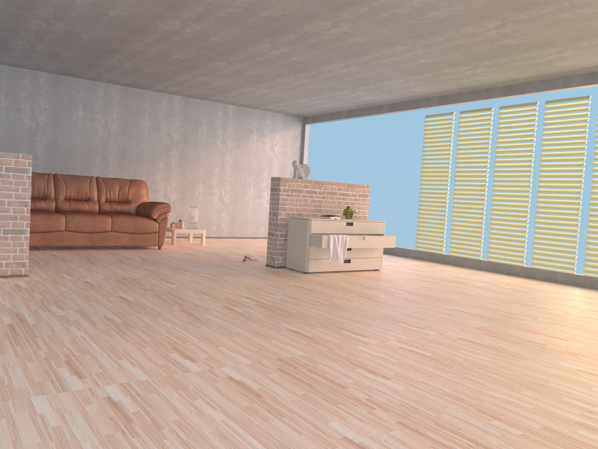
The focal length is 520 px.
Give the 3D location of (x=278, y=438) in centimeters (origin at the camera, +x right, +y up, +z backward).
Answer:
(-7, -73, -177)

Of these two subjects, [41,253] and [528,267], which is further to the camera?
[528,267]

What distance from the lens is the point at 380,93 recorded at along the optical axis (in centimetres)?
780

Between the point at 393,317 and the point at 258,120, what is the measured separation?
6.84 m

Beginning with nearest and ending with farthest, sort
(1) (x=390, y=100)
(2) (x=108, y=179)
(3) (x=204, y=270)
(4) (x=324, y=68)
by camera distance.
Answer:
(3) (x=204, y=270)
(4) (x=324, y=68)
(2) (x=108, y=179)
(1) (x=390, y=100)

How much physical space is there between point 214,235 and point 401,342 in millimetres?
6838

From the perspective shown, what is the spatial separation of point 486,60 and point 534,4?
63.8 inches

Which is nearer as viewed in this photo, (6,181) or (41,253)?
(6,181)

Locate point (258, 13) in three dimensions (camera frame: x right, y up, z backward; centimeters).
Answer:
(-36, 191, -470)

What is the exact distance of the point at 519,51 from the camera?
5.32 meters

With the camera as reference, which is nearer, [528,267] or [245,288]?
[245,288]

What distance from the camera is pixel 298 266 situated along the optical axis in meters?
5.81

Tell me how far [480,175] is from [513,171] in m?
0.50

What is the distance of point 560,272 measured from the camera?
620cm

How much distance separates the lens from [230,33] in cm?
531

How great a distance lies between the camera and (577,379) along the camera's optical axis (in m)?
2.61

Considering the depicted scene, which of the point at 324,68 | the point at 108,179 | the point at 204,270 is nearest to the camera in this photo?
the point at 204,270

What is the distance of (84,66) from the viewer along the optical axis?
7222 mm

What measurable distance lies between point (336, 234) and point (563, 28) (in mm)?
3046

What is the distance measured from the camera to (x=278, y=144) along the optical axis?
1023cm

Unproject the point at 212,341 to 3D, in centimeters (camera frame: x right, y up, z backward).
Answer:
(-48, -65, -289)

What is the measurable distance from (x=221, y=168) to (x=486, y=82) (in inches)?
191

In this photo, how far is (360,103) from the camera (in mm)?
8677
